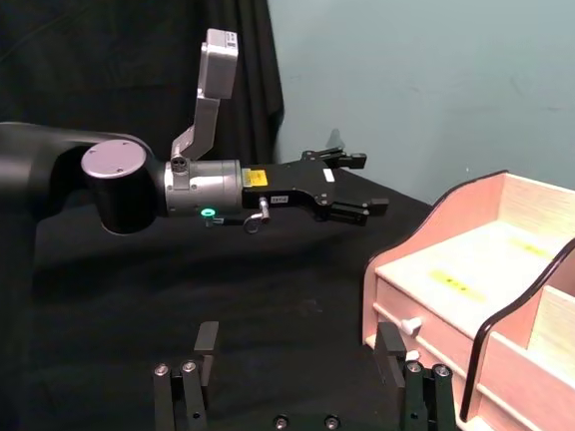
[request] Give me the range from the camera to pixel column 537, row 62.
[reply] 18.6 inches
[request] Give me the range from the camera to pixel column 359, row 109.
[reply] 30.3 inches
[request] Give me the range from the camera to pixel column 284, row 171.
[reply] 16.5 inches
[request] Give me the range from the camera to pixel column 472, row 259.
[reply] 14.0 inches
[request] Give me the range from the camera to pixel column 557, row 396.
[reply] 9.1 inches
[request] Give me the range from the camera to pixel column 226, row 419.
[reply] 12.3 inches
